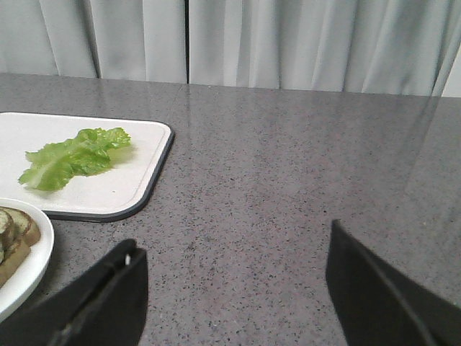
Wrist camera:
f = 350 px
* **jaw tip to the white cutting board at (137, 181) distance:** 35.6 centimeters.
